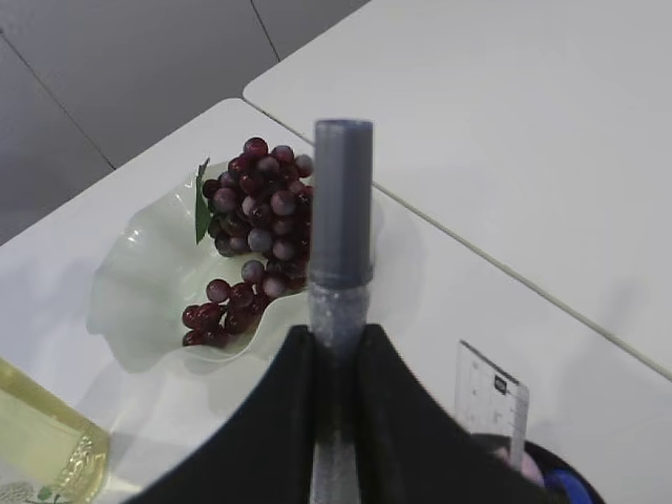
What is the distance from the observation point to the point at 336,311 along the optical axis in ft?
0.35

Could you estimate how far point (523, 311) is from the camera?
0.34 metres

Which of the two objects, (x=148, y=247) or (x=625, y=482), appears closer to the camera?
(x=625, y=482)

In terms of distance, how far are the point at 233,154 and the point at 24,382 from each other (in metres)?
0.35

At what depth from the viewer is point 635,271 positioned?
33.6 cm

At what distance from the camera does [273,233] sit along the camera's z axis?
38.5cm

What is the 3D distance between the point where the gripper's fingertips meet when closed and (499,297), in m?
0.26

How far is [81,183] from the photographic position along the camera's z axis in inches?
41.33

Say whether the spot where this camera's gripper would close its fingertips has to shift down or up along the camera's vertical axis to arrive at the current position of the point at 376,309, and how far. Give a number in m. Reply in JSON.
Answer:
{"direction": "down", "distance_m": 0.032}

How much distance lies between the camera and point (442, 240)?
0.41 m

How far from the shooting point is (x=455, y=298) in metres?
0.37

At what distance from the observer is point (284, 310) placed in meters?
0.36

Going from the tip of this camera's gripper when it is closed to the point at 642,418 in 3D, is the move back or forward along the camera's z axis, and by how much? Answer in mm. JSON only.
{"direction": "forward", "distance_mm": 154}

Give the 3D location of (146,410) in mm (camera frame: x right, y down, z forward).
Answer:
(-144, 133, 389)

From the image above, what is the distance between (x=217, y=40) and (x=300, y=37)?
0.21 m

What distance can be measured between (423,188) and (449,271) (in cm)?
10.1

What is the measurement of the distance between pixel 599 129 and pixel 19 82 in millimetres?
933

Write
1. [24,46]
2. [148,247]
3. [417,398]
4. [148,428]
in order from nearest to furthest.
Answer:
[417,398] → [148,428] → [148,247] → [24,46]

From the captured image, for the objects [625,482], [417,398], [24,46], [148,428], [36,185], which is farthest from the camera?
[36,185]

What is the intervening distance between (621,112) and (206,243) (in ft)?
1.26

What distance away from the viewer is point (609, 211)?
14.79 inches

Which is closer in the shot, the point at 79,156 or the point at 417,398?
the point at 417,398

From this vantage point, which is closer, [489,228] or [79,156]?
[489,228]

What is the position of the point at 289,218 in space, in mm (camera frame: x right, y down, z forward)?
(-36, -10, 380)

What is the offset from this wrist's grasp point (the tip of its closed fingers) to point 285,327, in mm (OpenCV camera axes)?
(-40, 48, 278)

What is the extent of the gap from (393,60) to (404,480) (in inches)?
24.86

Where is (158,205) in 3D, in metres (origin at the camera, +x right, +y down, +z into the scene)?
(-0.170, -0.025, 0.488)
